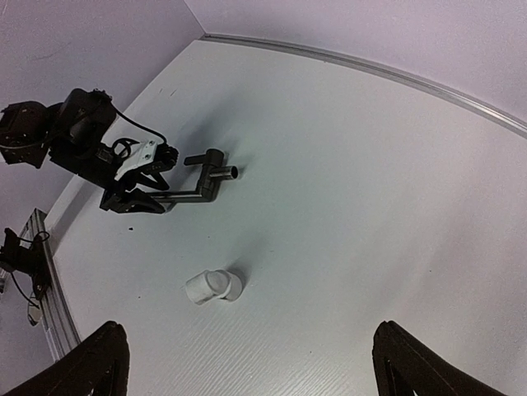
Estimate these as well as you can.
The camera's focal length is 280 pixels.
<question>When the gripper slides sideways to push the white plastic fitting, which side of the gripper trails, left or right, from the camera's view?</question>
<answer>Right</answer>
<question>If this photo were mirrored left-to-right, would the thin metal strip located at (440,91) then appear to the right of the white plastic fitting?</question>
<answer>No</answer>
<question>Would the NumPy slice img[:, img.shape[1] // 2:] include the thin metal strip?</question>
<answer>Yes</answer>
